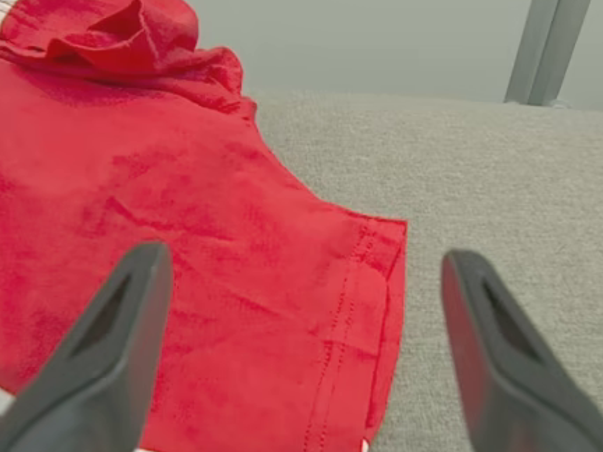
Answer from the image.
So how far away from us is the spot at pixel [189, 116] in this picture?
Approximately 27.5 cm.
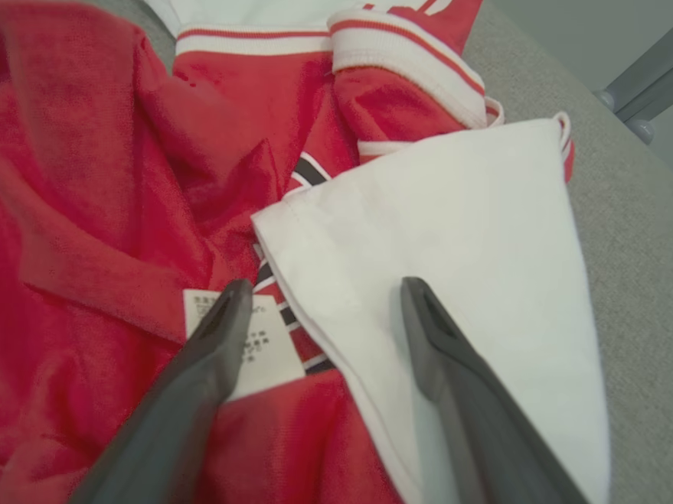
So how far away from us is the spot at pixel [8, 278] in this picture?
Approximately 9.7 cm.
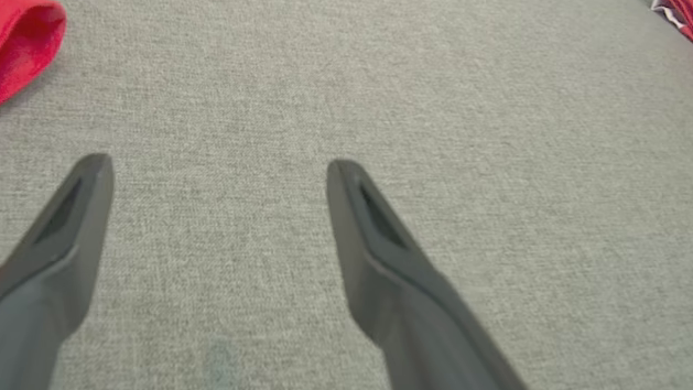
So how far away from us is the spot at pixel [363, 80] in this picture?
Approximately 23.9 cm.
